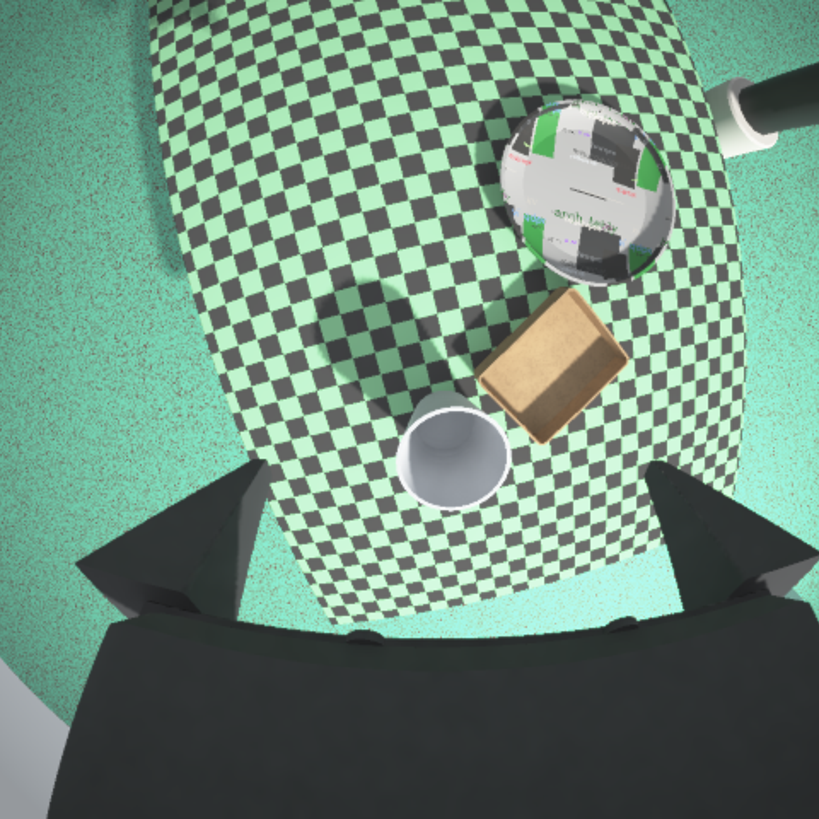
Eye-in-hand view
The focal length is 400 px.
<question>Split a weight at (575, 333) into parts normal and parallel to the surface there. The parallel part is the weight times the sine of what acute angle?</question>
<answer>about 0°</answer>
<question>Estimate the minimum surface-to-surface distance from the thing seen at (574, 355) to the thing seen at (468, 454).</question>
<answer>about 1.5 cm</answer>
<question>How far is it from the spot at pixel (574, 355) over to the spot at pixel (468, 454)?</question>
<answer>about 13.5 cm</answer>
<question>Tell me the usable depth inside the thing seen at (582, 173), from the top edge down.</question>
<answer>about 1.8 cm</answer>
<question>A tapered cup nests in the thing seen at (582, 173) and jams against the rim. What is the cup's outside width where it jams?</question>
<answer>about 16.7 cm</answer>
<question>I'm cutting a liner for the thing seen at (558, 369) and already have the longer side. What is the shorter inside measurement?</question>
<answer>about 8.8 cm</answer>
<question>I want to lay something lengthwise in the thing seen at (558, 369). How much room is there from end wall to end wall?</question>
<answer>about 11.3 cm</answer>
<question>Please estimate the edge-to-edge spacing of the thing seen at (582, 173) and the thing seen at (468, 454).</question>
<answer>about 13.1 cm</answer>
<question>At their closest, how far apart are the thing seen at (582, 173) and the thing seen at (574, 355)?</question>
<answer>about 0.6 cm</answer>
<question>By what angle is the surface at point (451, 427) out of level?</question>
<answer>about 0°</answer>
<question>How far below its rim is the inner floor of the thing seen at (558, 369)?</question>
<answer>about 2.4 cm</answer>
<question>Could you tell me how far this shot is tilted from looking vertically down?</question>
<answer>about 19°</answer>
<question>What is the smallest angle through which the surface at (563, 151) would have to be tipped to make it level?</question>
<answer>about 0°</answer>
